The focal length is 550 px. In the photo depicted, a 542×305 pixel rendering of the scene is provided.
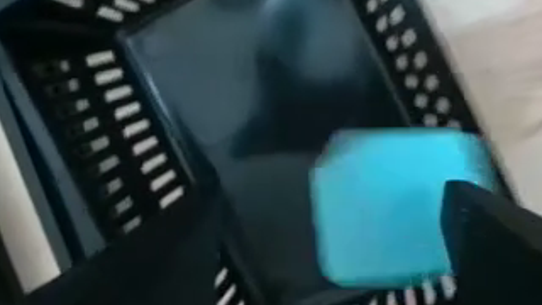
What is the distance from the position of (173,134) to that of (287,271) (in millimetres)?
68

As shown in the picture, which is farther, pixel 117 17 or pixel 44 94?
pixel 117 17

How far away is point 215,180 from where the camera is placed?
21.2cm

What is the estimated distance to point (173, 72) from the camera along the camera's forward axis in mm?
207

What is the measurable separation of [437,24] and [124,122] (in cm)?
11.7

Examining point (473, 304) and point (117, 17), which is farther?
point (117, 17)

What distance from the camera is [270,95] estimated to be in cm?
20.2

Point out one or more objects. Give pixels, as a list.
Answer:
- light blue block (392,205)

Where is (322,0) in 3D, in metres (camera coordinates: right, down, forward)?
(0.018, -0.054, 0.191)

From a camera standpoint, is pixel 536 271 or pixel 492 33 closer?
pixel 536 271

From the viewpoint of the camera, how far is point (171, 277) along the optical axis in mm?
77

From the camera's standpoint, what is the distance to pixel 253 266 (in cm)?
21.6

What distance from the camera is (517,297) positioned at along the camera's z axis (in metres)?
0.079

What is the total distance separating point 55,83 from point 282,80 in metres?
0.078

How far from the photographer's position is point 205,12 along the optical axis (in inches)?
7.86

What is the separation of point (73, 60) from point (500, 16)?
0.149 m

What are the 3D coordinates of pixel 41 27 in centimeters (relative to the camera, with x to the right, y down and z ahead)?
(-7.5, -4.1, 17.8)

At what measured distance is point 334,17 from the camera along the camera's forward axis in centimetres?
19.1
